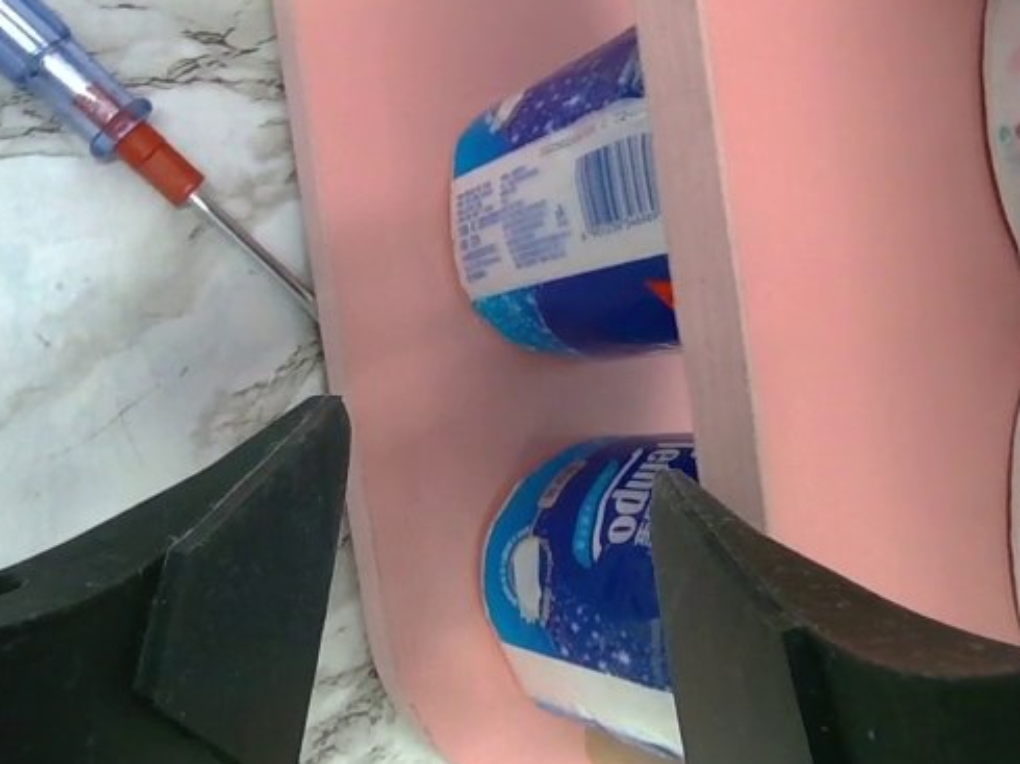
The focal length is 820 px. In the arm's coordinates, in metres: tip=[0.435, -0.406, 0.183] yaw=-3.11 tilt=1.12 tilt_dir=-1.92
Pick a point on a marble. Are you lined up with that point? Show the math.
Marble: pixel (67, 346)
Where the gripper would land, going straight down: (221, 486)
Offset right in the image: about -0.050 m
Offset up in the image: about 0.043 m
Image right, in the arm's axes = (cos(yaw), sin(yaw)) = (cos(-3.11), sin(-3.11)) = (-1.000, -0.032)
Image up, in the arm's axes = (-sin(yaw), cos(yaw)) = (0.032, -1.000)
Move = offset right * image right + offset up * image up = -0.050 * (-1.000, -0.032) + 0.043 * (0.032, -1.000) = (0.051, -0.041) m
New position = tip + move = (0.435, -0.406) + (0.051, -0.041) = (0.486, -0.447) m
Distance to move = sqrt(0.051^2 + (-0.041)^2) = 0.065 m
Lined up (within 0.02 m)? 0.065 >= 0.02, so no
